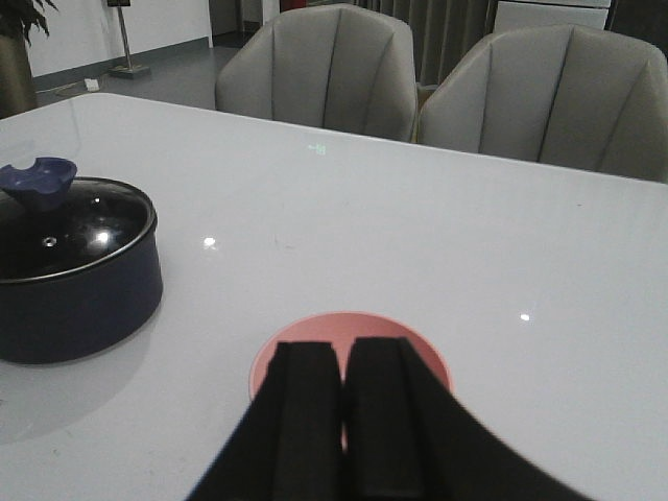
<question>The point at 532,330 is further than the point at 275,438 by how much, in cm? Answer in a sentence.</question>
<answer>The gap is 39.8 cm.</answer>
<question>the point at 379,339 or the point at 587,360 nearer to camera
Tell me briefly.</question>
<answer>The point at 379,339, I think.</answer>
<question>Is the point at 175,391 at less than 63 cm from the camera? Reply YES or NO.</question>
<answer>YES</answer>
